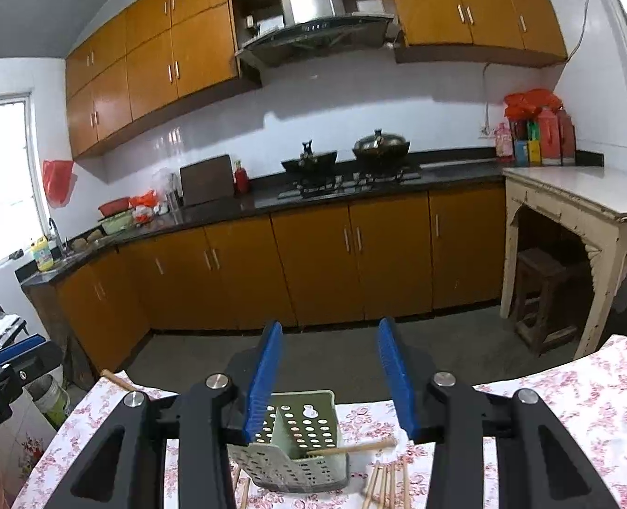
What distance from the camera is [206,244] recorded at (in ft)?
4.896

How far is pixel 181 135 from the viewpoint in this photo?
1.860 meters

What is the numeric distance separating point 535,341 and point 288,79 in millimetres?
2034

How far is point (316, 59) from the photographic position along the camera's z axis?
1551 mm

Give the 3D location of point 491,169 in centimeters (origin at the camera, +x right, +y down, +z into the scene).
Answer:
(93.0, -44.9, 126.1)

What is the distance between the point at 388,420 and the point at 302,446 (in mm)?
138

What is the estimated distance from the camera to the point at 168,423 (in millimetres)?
69

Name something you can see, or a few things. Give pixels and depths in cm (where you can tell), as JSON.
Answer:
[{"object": "floral tablecloth", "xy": [612, 421]}, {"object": "worn white side table", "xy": [603, 211]}, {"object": "chopstick", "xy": [355, 448]}, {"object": "pale green perforated utensil holder", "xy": [302, 445], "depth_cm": 30.0}]

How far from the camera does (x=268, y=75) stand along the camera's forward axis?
1630 mm

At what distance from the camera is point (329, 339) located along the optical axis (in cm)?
154.5

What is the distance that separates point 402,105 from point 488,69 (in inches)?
27.63

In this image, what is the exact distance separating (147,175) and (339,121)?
1568 mm

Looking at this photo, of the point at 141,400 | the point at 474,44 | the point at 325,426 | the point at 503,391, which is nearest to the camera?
the point at 141,400

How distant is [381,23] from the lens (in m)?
1.080

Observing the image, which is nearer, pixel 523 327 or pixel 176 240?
pixel 523 327

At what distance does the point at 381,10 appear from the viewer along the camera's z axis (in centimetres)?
134.3

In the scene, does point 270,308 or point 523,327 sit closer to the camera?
point 523,327

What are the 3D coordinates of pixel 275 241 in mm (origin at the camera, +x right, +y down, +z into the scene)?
(-190, -64, 1432)
